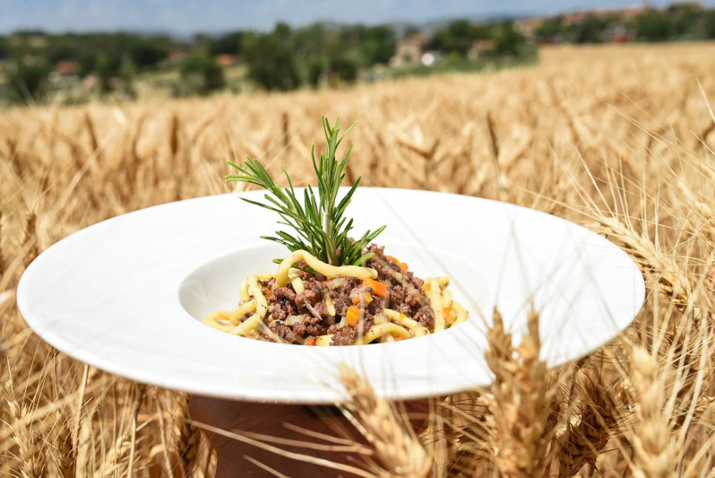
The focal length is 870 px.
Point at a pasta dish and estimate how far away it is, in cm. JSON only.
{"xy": [331, 272], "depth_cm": 40.8}
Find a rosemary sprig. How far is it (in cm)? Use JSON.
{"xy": [314, 212], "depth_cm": 42.2}
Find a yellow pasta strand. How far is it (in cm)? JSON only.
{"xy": [320, 268], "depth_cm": 40.8}
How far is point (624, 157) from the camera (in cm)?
61.8
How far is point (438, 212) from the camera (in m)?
0.480
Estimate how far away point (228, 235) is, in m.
0.468
